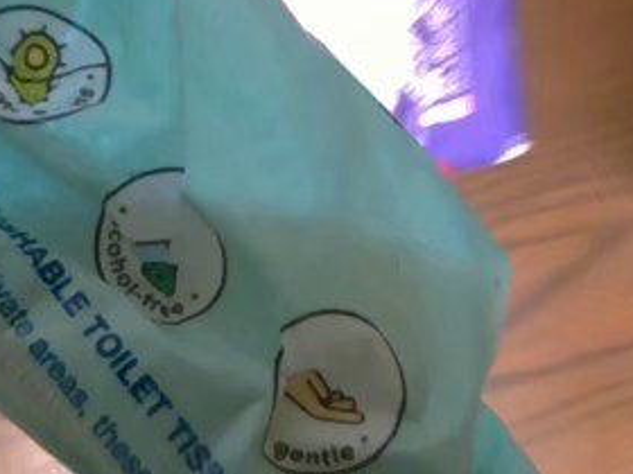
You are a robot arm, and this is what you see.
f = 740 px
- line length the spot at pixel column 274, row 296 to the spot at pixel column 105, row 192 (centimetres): 2
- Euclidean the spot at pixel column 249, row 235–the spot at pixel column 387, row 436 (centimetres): 2
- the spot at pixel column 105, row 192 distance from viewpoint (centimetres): 7
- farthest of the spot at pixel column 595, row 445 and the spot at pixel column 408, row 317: spot at pixel column 595, row 445
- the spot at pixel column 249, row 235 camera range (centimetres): 7
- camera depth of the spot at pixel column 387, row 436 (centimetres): 7
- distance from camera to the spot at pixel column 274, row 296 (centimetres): 7
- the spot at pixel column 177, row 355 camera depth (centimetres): 6
